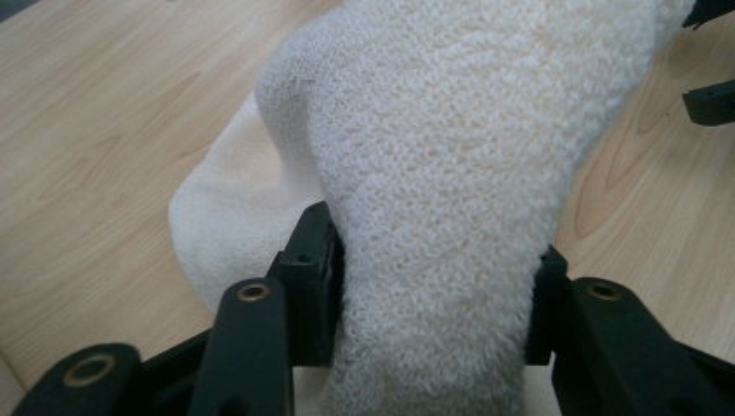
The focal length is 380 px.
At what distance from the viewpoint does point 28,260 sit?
21.7 cm

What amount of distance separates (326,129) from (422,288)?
0.136ft

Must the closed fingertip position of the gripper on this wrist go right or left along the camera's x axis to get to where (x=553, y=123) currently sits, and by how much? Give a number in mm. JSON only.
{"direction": "right", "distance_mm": 25}

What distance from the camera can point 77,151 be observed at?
252 millimetres

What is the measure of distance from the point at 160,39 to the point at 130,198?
14.7cm

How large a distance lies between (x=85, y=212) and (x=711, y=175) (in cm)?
37.7

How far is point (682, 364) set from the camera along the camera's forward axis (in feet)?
0.174

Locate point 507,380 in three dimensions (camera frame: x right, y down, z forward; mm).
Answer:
(27, 33, 72)

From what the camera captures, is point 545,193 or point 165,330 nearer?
point 545,193

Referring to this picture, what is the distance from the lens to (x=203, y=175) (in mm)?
224

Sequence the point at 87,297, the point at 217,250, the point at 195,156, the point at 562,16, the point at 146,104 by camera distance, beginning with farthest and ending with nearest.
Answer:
the point at 146,104
the point at 195,156
the point at 87,297
the point at 217,250
the point at 562,16

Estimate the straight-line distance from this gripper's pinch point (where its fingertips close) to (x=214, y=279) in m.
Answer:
0.112

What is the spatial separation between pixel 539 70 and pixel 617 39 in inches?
0.58

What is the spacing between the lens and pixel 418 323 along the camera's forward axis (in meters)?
0.072

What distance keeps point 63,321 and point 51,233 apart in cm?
5.9

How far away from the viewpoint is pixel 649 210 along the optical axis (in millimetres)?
212

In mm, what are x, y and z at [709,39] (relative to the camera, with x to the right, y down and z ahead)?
(246, -122, 269)

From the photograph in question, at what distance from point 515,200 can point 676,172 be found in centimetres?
21.9

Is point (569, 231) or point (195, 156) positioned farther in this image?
point (195, 156)

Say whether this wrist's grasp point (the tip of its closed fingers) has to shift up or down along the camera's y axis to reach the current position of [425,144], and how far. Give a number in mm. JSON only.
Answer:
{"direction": "up", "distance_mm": 20}

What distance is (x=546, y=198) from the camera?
0.232ft

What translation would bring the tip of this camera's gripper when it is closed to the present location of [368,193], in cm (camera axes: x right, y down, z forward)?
(-0.9, -1.1, -3.5)

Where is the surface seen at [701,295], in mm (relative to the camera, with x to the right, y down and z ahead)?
(170, 44, 190)

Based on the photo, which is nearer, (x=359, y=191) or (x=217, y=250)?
(x=359, y=191)

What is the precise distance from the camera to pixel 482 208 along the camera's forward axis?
71 millimetres

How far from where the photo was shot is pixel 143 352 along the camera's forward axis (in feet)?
0.628

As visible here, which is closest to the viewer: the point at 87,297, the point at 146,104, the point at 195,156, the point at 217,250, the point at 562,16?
the point at 562,16
